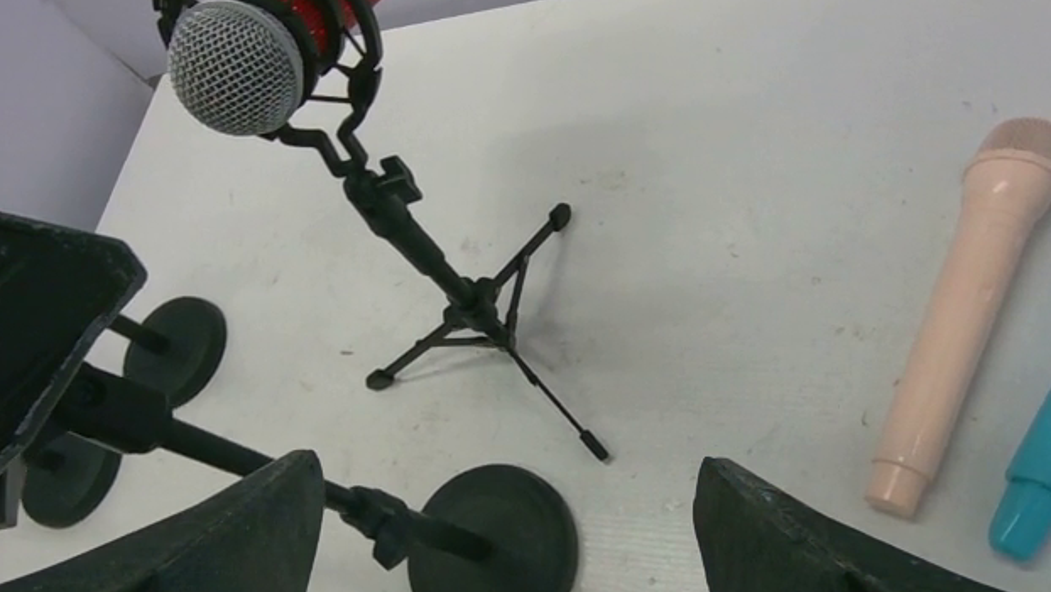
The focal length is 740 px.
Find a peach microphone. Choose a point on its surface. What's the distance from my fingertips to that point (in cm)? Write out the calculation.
Where the fingertips would meet: at (507, 466), depth ~ 14.9 cm
Peach microphone: at (1018, 166), depth ~ 39.4 cm
Ahead = object depth - fingertip depth = 39.4 - 14.9 = 24.5 cm
Right of the fingertips ~ 27.3 cm
Down from the fingertips ~ -13.2 cm
Straight-line distance = sqrt(ahead**2 + right**2 + down**2) = sqrt(24.5**2 + 27.3**2 + (-13.2)**2) = 39.0 cm
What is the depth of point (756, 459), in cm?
43.3
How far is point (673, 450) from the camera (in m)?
0.455
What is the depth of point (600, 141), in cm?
57.2
